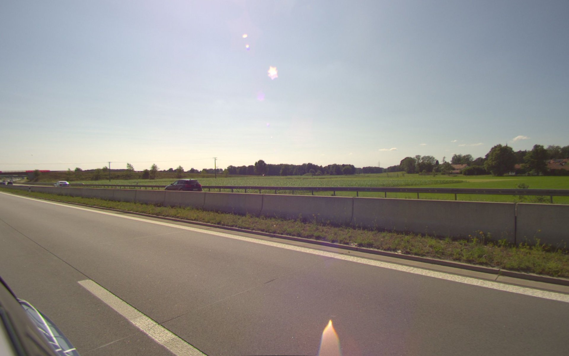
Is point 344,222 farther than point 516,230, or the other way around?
point 344,222

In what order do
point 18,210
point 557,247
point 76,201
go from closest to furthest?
point 557,247
point 18,210
point 76,201

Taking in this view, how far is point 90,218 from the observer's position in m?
12.2

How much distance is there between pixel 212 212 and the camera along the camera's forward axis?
1167 cm

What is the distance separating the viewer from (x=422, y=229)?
265 inches

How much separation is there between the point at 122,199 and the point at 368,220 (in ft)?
53.2

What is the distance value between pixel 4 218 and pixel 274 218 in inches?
465

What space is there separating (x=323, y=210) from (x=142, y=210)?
9503 millimetres

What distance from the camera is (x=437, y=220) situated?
21.8ft

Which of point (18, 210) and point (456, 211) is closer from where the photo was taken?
point (456, 211)

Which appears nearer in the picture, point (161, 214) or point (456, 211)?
point (456, 211)

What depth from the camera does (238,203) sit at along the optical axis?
1119cm

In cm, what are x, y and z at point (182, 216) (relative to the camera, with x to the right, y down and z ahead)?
(-385, 149, 1161)

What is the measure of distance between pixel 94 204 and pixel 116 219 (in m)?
8.30

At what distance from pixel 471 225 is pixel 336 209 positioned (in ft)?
10.7

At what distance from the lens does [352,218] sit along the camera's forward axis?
7965mm

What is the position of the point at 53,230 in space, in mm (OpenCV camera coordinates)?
(-7251, 1646, 9469)

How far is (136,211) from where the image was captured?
46.4 feet

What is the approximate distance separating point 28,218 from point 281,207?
36.7 ft

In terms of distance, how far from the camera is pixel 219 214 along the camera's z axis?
11290 mm

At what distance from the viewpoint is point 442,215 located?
6590 millimetres

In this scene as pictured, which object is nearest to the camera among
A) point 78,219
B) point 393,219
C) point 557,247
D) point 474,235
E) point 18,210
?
point 557,247

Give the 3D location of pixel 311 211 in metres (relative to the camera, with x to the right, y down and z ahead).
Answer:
(0.93, 1.00, 8.94)
